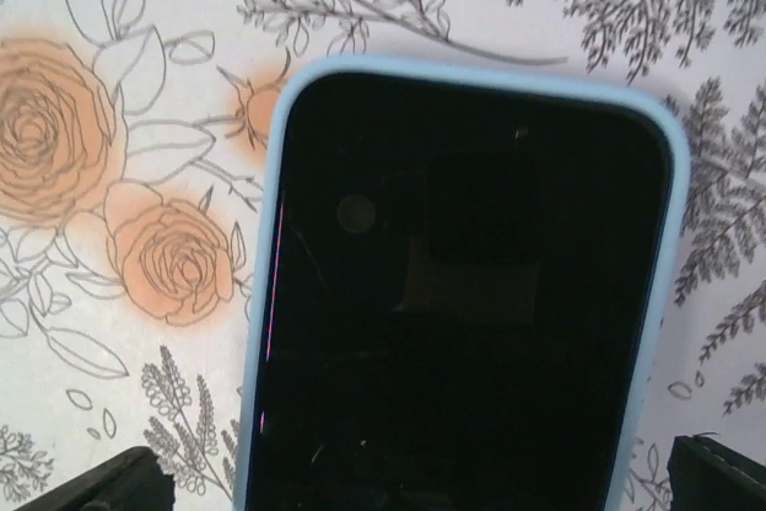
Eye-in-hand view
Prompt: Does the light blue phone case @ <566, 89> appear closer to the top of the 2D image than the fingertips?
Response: yes

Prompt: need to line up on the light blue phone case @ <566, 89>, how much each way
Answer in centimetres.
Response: right: 2.6 cm / up: 6.2 cm

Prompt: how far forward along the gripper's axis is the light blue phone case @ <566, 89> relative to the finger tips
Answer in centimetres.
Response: ~3.4 cm

